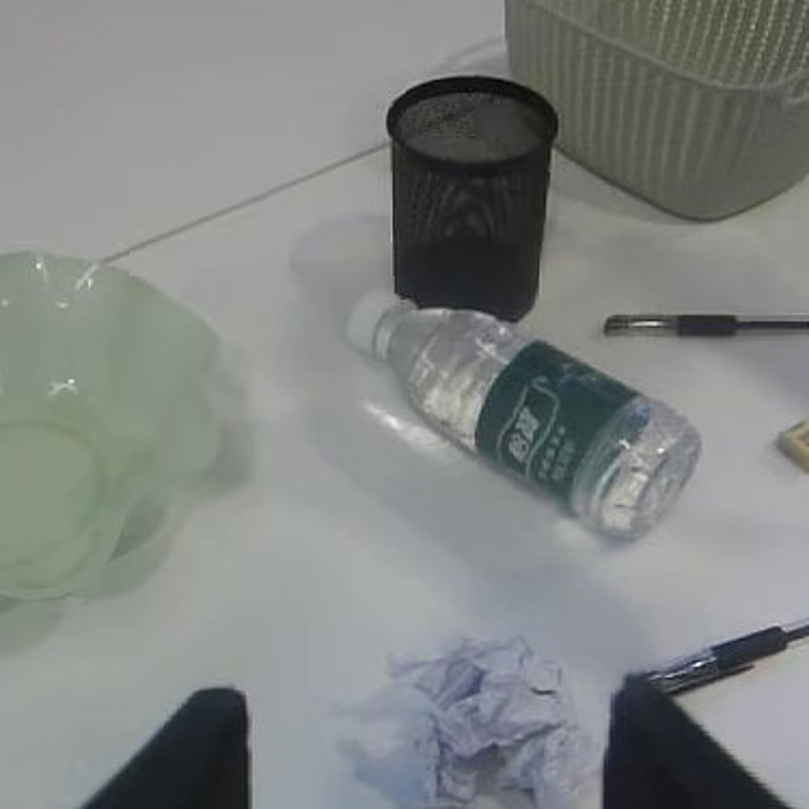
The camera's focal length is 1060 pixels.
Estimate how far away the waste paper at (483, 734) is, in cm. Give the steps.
True span ~ 5.6 cm
Edge pixels: (418, 751), (573, 713)
Span in pixels = sqrt((573 - 418)**2 + (751 - 713)**2) = 160 px
Depth = focal length * true span / span in pixels = 1060 * 5.6 / 160 = 37.1 cm
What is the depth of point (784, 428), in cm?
51.5
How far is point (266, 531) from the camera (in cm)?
47.5
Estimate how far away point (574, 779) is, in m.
0.37
